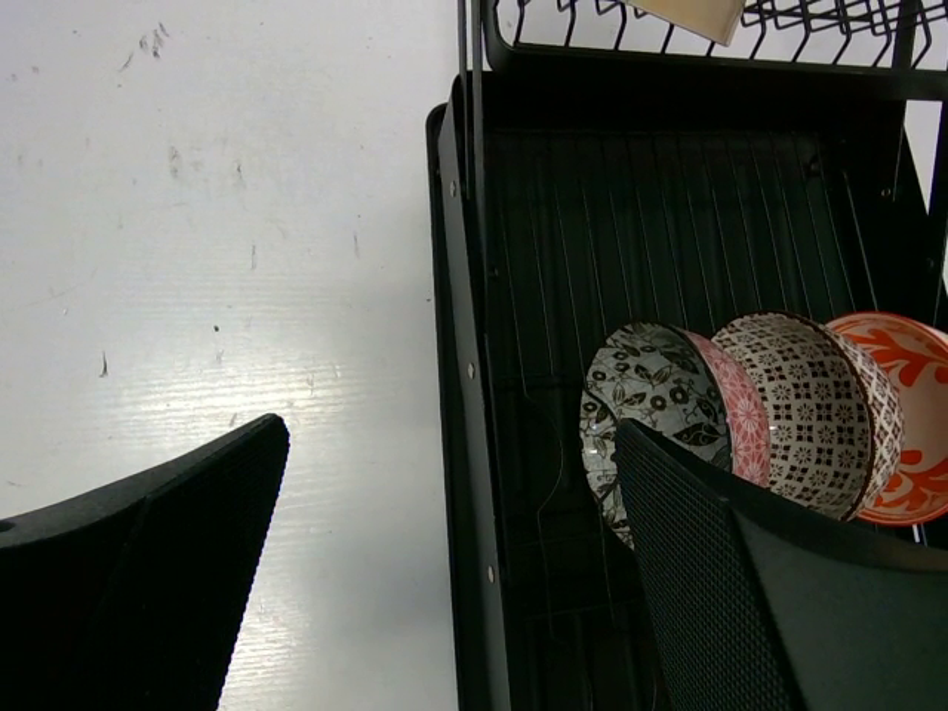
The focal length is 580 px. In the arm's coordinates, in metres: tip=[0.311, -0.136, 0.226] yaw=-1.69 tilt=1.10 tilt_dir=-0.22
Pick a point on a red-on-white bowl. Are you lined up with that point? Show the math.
Red-on-white bowl: at (907, 347)
Where the gripper would land if lowered vertically: (392, 459)
Error right in the picture ~ 0.271 m
Error up in the picture ~ 0.063 m
Picture right, in the arm's axes = (cos(yaw), sin(yaw)) = (cos(-1.69), sin(-1.69)) = (-0.119, -0.993)
Picture up, in the arm's axes = (-sin(yaw), cos(yaw)) = (0.993, -0.119)
Move = error right * picture right + error up * picture up = 0.271 * (-0.119, -0.993) + 0.063 * (0.993, -0.119) = (0.030, -0.277) m
Goal = tip + move = (0.311, -0.136) + (0.030, -0.277) = (0.341, -0.413) m
Length of the move = sqrt(0.030**2 + (-0.277)**2) = 0.279 m
Lined up (within 0.02 m)? 0.279 >= 0.02, so no
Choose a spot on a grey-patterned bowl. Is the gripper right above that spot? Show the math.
Grey-patterned bowl: at (649, 378)
Where the gripper would land if lowered vertically: (392, 459)
Error right in the picture ~ 0.136 m
Error up in the picture ~ 0.045 m
Picture right, in the arm's axes = (cos(yaw), sin(yaw)) = (cos(-1.69), sin(-1.69)) = (-0.119, -0.993)
Picture up, in the arm's axes = (-sin(yaw), cos(yaw)) = (0.993, -0.119)
Move = error right * picture right + error up * picture up = 0.136 * (-0.119, -0.993) + 0.045 * (0.993, -0.119) = (0.029, -0.140) m
Goal = tip + move = (0.311, -0.136) + (0.029, -0.140) = (0.340, -0.276) m
Length of the move = sqrt(0.029**2 + (-0.140)**2) = 0.143 m
Lined up (within 0.02 m)? 0.143 >= 0.02, so no
